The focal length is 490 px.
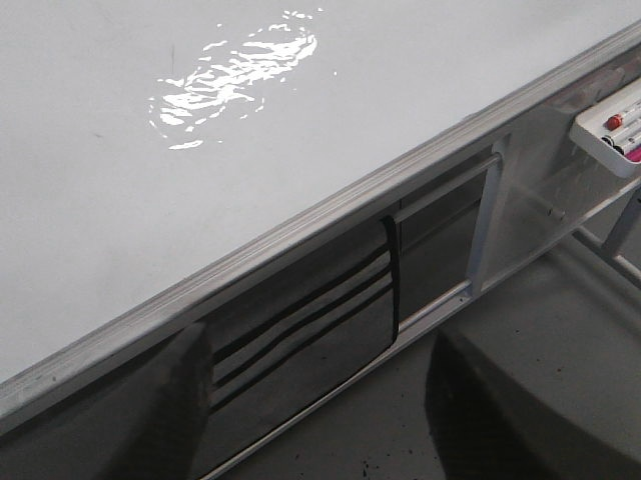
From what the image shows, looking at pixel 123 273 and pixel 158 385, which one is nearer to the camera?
pixel 158 385

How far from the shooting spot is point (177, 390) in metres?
0.088

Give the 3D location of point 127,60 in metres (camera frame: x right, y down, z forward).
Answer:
(-0.111, -0.092, 0.287)

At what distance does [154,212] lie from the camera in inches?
12.06

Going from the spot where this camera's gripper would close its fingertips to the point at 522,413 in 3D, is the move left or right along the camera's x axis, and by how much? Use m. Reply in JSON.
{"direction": "right", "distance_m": 0.032}

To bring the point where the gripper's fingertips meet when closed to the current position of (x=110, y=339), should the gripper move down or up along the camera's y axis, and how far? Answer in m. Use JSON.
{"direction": "down", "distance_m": 0.041}

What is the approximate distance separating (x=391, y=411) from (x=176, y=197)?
35.32 inches

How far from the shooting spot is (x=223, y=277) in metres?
0.329

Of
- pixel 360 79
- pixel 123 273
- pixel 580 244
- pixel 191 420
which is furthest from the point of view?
pixel 580 244

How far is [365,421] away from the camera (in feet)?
3.466

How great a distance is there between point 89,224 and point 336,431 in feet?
2.927

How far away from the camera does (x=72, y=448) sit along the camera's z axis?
6.5 cm

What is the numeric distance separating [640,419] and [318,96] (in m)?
1.050

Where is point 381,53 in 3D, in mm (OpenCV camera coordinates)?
(42, -116, 344)

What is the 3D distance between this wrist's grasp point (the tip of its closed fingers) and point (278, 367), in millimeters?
426

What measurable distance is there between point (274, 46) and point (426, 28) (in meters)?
0.113

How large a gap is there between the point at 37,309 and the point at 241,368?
0.744ft

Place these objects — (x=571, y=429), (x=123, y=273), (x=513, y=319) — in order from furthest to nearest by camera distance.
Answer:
1. (x=513, y=319)
2. (x=123, y=273)
3. (x=571, y=429)

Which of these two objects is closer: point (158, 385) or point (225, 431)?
point (158, 385)

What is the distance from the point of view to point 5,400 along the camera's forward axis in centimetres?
29.4

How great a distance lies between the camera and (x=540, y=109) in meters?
0.413

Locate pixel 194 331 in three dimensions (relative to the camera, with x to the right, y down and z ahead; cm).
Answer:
(-2.7, 2.4, 10.6)

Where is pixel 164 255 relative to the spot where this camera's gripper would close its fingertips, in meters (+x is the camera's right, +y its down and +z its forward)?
(-0.099, -0.011, 0.197)

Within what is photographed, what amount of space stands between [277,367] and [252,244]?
0.768 feet

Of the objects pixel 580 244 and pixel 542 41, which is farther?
pixel 580 244

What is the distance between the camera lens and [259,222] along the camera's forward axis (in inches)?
13.11

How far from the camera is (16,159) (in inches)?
10.86
